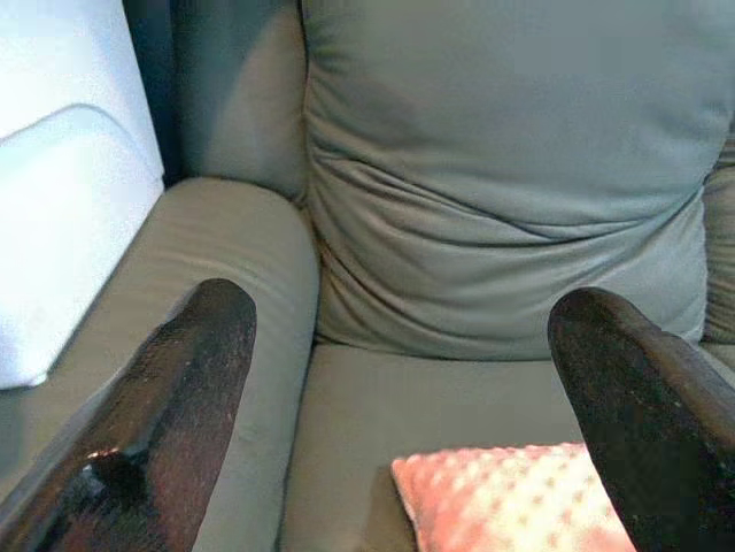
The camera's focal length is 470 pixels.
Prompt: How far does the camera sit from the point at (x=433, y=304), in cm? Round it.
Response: 54cm

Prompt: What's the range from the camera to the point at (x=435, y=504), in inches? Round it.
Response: 14in

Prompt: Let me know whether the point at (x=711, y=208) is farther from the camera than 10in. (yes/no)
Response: yes

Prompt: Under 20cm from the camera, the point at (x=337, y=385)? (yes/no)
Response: no

